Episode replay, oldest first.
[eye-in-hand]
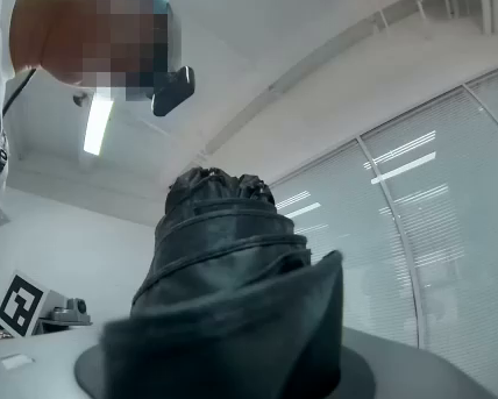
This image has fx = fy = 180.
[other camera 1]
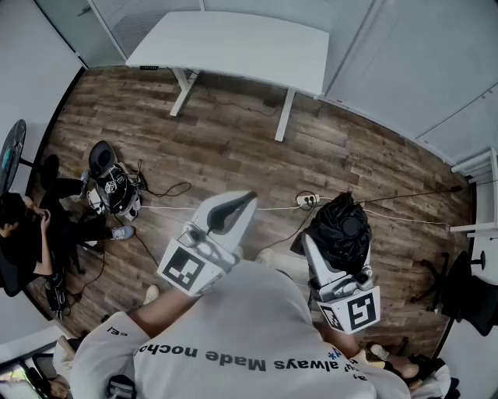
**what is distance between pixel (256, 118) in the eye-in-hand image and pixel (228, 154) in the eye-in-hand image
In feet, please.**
3 feet

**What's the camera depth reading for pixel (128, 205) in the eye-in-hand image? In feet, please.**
11 feet

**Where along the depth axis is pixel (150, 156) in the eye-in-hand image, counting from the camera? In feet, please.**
11 feet

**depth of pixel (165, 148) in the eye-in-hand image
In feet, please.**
10 feet

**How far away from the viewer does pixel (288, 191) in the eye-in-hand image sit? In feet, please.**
7 feet

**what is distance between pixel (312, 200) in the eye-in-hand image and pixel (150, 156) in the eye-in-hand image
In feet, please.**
10 feet

